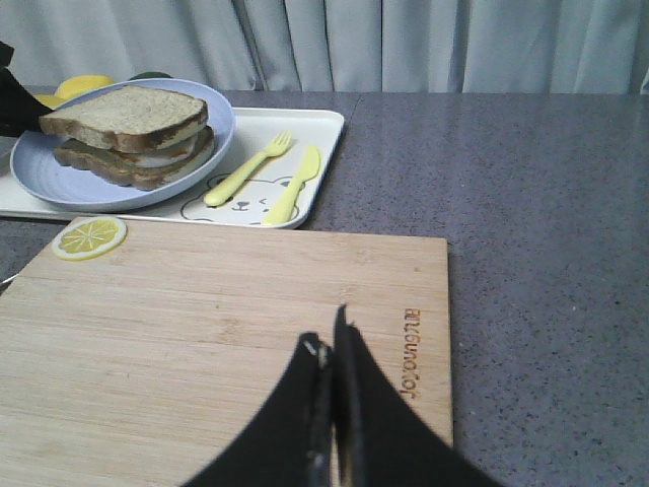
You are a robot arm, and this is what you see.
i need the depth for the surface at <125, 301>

358 millimeters

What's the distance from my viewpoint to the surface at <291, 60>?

715 millimeters

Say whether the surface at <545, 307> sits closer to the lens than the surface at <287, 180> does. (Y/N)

Y

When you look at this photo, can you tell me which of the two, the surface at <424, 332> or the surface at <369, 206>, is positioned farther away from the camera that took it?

the surface at <369, 206>

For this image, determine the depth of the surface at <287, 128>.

621 millimeters

